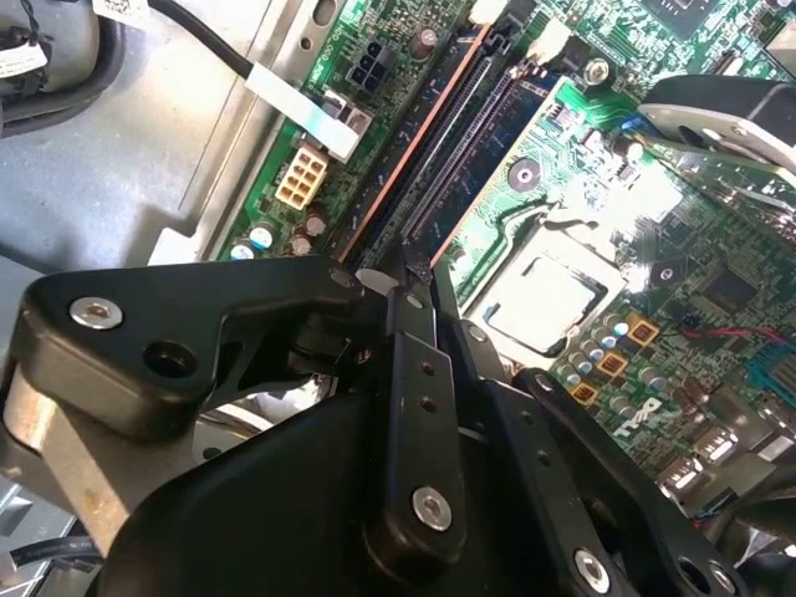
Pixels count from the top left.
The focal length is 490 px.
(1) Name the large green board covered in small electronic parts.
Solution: A computer motherboard
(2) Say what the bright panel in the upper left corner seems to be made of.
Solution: It seems to be made of bare sheet metal.
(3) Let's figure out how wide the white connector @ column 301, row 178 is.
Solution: 1.1 cm
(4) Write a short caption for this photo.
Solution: Robot gripper reaching into an open computer
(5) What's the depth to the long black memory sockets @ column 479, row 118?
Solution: 15.6 cm
